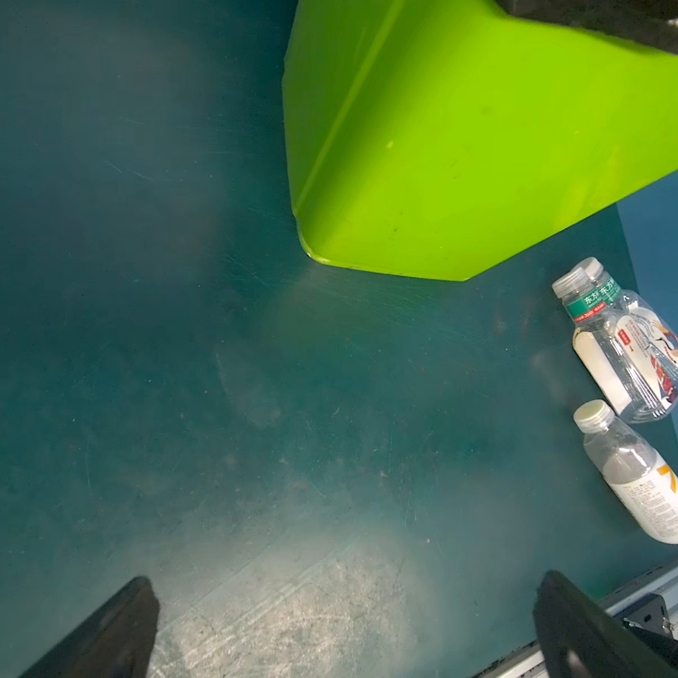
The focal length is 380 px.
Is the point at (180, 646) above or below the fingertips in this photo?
below
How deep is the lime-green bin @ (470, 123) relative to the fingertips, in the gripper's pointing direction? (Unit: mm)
181
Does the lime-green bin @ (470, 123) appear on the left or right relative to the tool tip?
right
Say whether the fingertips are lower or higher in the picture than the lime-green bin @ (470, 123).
lower
